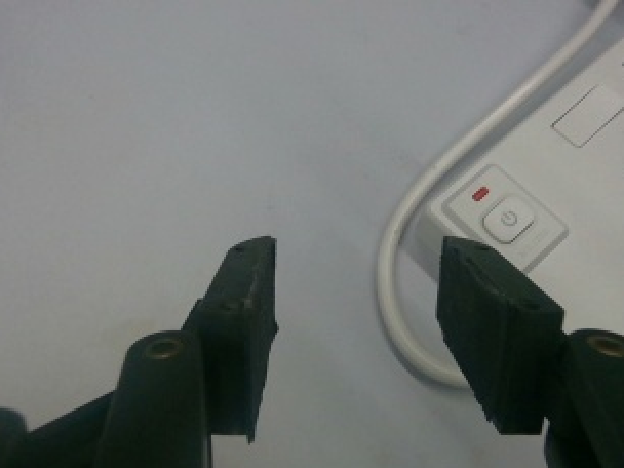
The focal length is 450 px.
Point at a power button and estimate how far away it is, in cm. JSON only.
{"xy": [510, 218], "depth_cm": 16.3}
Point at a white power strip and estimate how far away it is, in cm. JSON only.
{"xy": [606, 196], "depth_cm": 16.5}
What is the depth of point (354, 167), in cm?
20.4
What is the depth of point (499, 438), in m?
0.164
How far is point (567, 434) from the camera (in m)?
0.067
